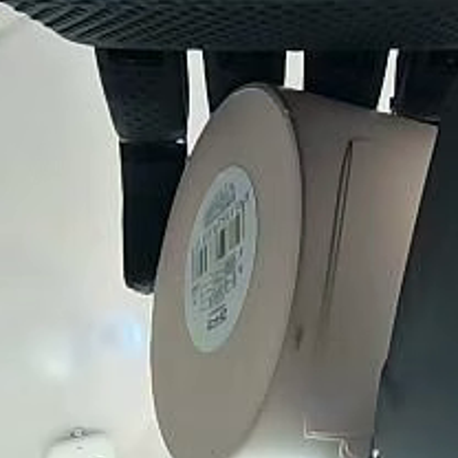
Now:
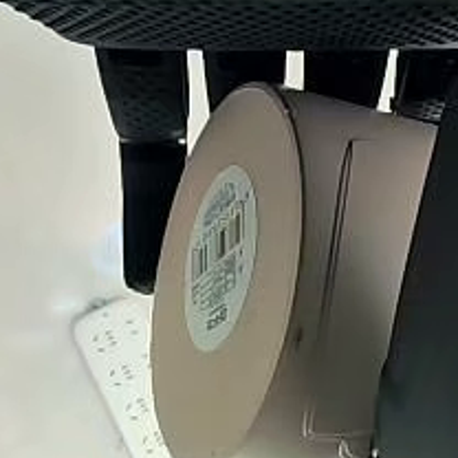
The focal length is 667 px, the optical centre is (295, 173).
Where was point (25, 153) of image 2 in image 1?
[57, 279]
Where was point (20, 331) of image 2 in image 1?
[0, 441]
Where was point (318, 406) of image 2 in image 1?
moved
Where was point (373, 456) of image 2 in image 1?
on the gripper
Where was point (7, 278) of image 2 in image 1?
[5, 389]
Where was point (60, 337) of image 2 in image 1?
[33, 456]
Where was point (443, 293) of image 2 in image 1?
on the gripper
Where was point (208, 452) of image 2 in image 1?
on the gripper
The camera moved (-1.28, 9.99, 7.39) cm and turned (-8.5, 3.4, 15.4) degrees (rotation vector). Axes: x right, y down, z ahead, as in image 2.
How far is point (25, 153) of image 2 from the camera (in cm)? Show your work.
In image 1: (57, 279)
Lens distortion: small
With the camera's turn undone = (57, 279) rotated by (8.5, -3.4, -15.4) degrees = (41, 246)
Shift in y = 246 - 153 = 93 px
Pixels from centre = 246 - 173 = 73 px
Depth = (focal length · move down - pixels from centre · move ahead) / shift = (667 · 9.99 - 73 · 7.39) / 93 = (6663.33 - 539.47) / 93 = 6123.86 / 93 = 65.8 cm
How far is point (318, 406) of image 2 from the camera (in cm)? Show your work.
In image 1: it moved, so can't triangulate
Depth ≈ 9.6 cm
